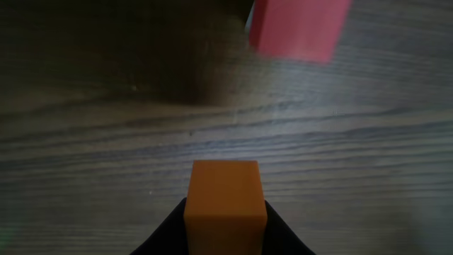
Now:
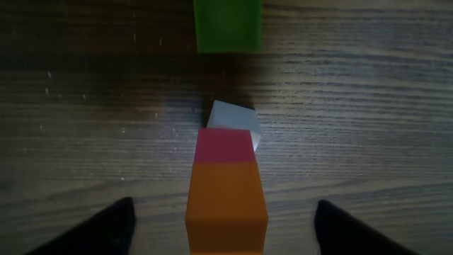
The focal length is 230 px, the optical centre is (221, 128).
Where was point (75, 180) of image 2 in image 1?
[74, 87]
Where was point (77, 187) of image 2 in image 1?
[75, 97]
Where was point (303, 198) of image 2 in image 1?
[341, 130]
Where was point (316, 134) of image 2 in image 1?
[370, 38]
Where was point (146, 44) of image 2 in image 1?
out of view
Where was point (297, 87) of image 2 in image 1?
out of view
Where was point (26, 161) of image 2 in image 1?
[13, 51]
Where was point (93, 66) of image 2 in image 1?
out of view
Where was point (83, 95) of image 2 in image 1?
out of view
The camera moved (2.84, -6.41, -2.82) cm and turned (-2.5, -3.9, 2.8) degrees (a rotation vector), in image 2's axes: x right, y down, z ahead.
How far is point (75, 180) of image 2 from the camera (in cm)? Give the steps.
In image 1: (74, 87)
Lens distortion: small
Corrected for the turn = (74, 87) rotated by (2.5, 3.9, -2.8) degrees = (92, 85)
Shift in y = 85 - 180 = -95 px
Pixels from centre = 85 - 128 = -43 px
Depth = (focal length * move down - pixels from centre * move ahead) / shift = (230 * (-6.41) - (-43) * (-2.82)) / (-95) = (-1474.3 - 121.26) / (-95) = -1595.56 / (-95) = 16.8 cm
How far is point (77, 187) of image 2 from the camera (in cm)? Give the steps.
In image 1: (75, 97)
Lens distortion: small
Corrected for the turn = (75, 97) rotated by (2.5, 3.9, -2.8) degrees = (94, 95)
Shift in y = 95 - 187 = -92 px
Pixels from centre = 95 - 128 = -33 px
Depth = (focal length * move down - pixels from centre * move ahead) / shift = (230 * (-6.41) - (-33) * (-2.82)) / (-92) = (-1474.3 - 93.06) / (-92) = -1567.36 / (-92) = 17.0 cm
